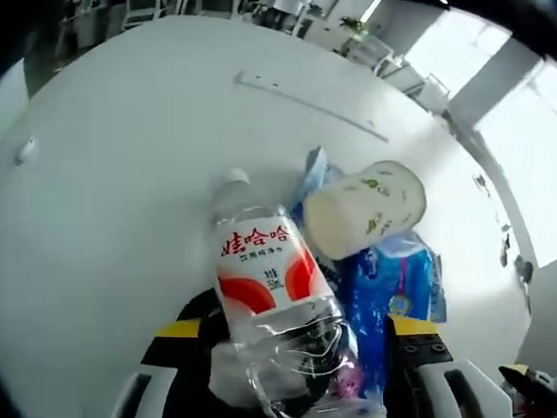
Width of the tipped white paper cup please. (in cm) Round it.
5

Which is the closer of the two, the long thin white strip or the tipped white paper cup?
tipped white paper cup

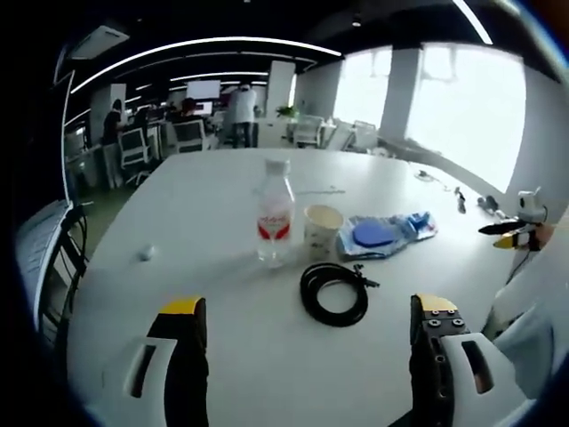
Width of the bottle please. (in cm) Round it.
5

